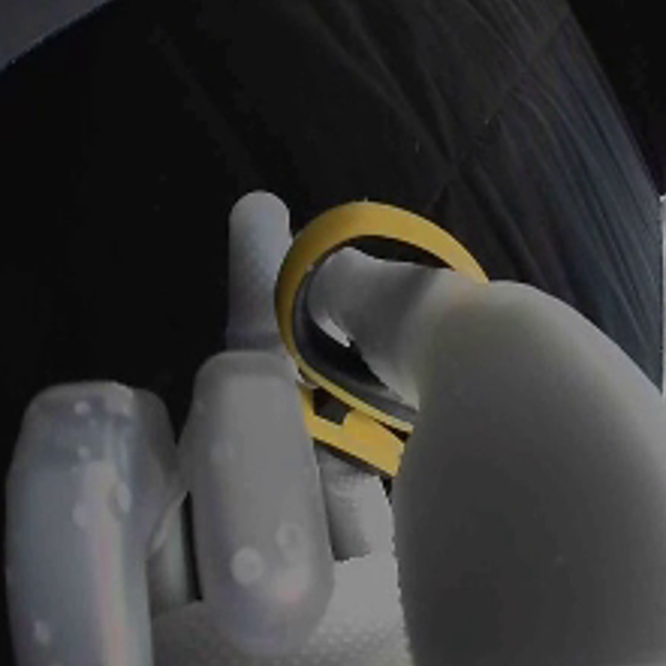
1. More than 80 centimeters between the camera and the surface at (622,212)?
yes
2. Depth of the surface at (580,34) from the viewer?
~174.8 centimeters
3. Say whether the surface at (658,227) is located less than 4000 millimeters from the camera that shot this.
yes
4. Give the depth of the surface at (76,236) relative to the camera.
~43.5 centimeters
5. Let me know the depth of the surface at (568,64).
~148.1 centimeters
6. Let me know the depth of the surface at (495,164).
~93.9 centimeters
